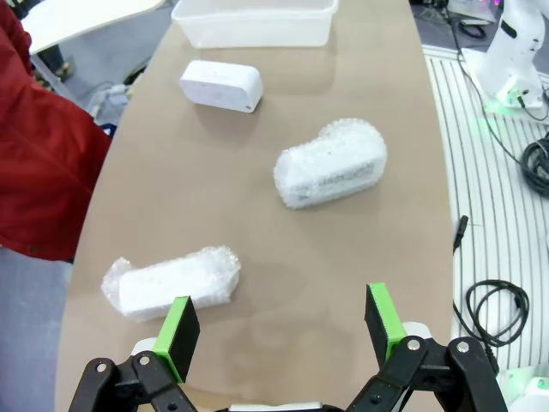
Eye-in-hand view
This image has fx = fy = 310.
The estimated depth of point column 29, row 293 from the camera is 1431 millimeters.
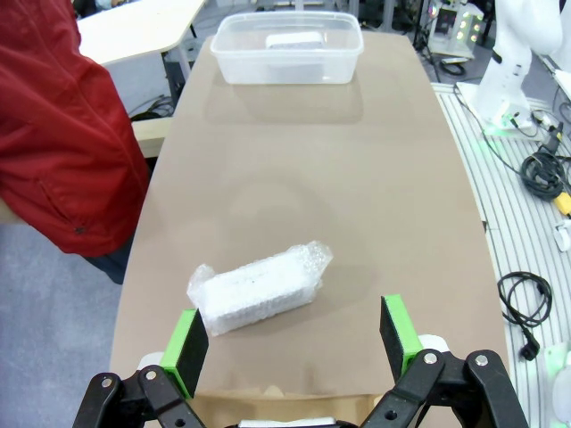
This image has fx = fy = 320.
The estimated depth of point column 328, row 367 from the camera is 400 millimeters.
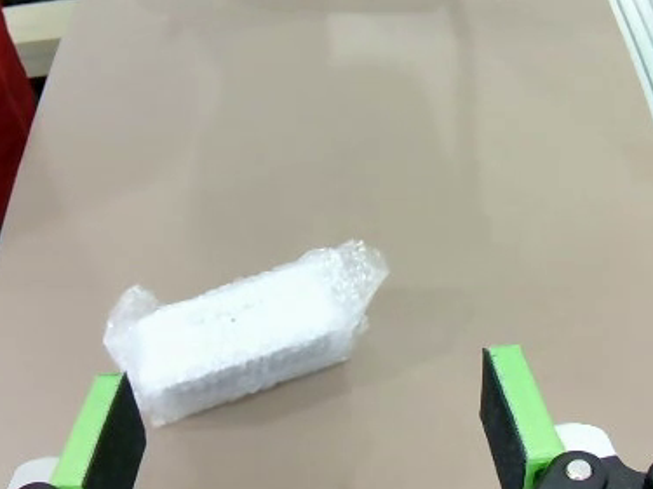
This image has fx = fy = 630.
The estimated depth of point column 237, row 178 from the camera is 525 millimeters.
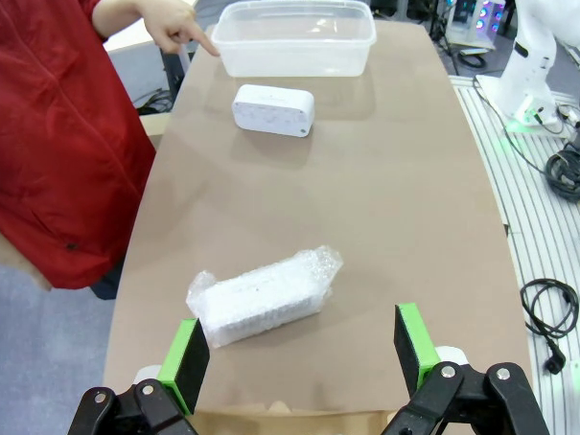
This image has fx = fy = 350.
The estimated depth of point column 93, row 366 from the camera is 1264 millimeters.
